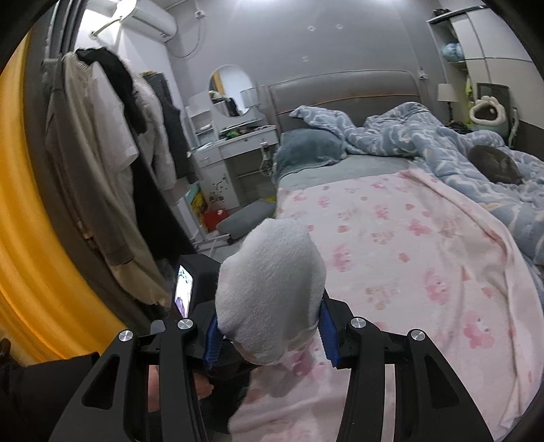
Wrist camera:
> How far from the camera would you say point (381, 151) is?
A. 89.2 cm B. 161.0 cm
A
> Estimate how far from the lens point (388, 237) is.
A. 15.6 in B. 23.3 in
A
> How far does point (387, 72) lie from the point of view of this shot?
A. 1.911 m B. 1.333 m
B
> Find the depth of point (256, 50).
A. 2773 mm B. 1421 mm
B
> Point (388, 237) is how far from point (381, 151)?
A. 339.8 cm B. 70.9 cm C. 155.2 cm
B
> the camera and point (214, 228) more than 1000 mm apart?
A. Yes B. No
A
